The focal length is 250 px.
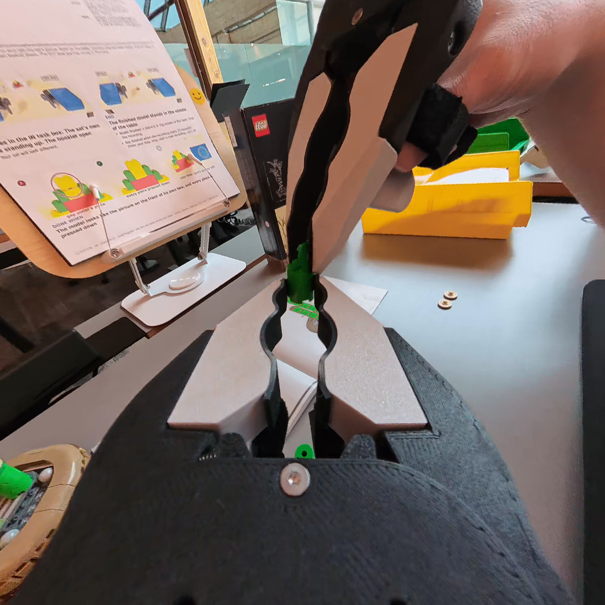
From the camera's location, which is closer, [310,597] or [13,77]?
[310,597]

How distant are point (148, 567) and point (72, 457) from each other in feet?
0.873

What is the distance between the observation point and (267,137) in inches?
15.17

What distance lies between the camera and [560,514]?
0.585 feet

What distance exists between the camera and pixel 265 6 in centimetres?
413.0

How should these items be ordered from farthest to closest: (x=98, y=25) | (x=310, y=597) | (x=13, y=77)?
1. (x=98, y=25)
2. (x=13, y=77)
3. (x=310, y=597)

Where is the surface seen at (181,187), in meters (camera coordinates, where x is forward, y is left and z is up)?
(0.408, 0.195, 0.185)

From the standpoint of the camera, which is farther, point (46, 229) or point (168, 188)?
point (168, 188)

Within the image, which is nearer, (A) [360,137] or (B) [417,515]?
(B) [417,515]

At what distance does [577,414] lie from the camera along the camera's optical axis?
0.225 m

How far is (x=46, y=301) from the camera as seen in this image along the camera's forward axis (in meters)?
2.186

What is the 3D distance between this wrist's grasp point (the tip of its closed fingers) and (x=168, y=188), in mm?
360

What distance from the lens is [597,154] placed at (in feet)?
0.500

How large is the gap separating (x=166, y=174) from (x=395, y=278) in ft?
1.320

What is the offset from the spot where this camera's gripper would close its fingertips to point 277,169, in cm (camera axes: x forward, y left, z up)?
(26.1, 4.0, 20.2)

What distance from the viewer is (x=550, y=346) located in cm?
28.0

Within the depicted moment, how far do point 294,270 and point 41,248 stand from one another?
1.186ft

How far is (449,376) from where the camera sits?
273 millimetres

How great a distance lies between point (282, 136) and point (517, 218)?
1.345 ft

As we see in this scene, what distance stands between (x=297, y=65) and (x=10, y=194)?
632.2 cm

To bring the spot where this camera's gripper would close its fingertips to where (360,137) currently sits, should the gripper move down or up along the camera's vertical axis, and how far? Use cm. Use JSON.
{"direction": "up", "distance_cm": 5.6}

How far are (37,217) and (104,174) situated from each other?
0.096m

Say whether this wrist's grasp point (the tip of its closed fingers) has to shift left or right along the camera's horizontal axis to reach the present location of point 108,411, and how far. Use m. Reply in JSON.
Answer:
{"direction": "left", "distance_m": 0.239}

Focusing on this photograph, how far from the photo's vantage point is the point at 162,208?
0.389 metres

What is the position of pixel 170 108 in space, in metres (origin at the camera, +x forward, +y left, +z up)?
(0.397, 0.207, 0.303)

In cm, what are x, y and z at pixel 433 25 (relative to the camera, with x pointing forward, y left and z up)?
(8.9, -4.6, 9.8)

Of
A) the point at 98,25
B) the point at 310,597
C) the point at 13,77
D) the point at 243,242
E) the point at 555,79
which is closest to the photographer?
the point at 310,597
